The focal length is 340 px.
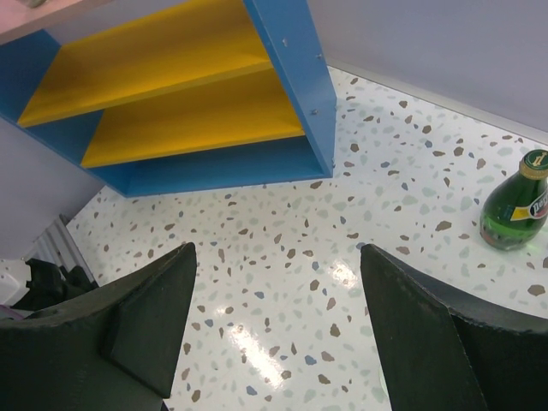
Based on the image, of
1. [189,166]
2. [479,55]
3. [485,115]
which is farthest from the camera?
[189,166]

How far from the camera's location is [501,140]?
54.1 cm

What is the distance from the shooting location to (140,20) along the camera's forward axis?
566 millimetres

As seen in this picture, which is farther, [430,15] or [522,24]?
[430,15]

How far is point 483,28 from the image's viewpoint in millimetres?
468

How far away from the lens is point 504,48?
469 millimetres

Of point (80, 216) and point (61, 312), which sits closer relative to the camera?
point (61, 312)

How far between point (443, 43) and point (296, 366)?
1.817ft

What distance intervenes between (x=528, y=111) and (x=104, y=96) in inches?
26.02

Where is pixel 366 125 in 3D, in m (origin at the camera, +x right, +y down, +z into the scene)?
(0.165, -0.165, 0.651)

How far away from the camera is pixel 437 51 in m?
0.55

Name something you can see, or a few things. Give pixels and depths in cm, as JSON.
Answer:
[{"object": "tabletop", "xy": [282, 342], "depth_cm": 52.4}, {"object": "shelf", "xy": [287, 51], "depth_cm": 42.5}, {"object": "green bottle", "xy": [514, 214], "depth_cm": 38.2}]

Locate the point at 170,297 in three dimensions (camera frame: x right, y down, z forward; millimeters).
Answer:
(-38, 30, 115)

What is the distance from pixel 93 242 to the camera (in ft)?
2.58

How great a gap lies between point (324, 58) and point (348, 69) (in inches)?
5.71

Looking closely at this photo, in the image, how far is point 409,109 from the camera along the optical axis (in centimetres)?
63.2

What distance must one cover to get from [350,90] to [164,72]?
1.274 feet

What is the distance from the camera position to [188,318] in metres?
0.60
